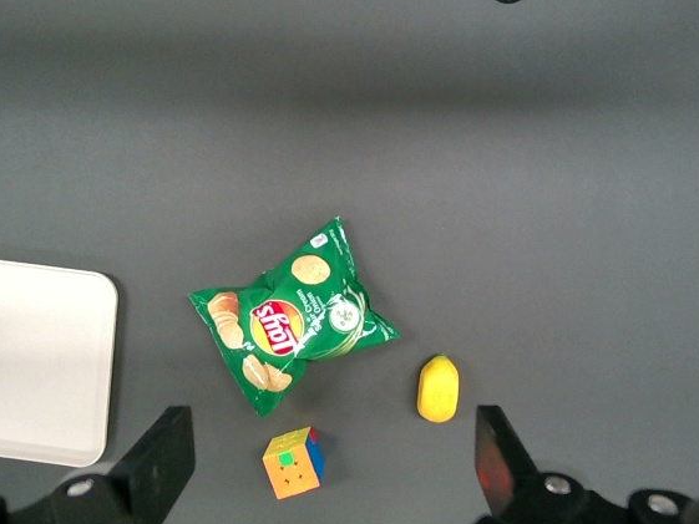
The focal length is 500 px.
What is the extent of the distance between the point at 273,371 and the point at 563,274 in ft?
1.192

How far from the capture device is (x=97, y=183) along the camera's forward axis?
604 mm

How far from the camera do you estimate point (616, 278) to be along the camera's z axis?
59.2cm

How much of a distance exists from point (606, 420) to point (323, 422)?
1.146 feet

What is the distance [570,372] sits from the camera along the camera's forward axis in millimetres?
606

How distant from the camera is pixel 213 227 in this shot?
0.605 m

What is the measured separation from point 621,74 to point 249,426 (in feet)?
2.030

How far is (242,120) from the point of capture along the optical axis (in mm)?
590

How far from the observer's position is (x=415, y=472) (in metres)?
0.627

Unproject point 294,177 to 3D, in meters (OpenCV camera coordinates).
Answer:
(-0.066, -0.103, 0.596)

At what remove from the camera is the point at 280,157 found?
0.594 metres

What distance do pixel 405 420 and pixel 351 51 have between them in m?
0.453

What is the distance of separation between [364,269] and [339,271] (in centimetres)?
4.8

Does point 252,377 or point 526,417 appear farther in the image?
point 526,417

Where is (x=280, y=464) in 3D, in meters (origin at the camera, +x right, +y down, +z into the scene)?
(-0.077, 0.230, 0.572)

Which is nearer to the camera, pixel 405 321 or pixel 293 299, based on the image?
pixel 293 299

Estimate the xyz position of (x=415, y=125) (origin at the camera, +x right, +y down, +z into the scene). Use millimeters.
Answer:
(79, -164, 583)

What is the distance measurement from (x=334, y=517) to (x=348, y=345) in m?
0.238

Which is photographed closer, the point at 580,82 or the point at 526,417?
the point at 580,82

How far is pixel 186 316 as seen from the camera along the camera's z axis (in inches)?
24.44

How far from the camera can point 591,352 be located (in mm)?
603
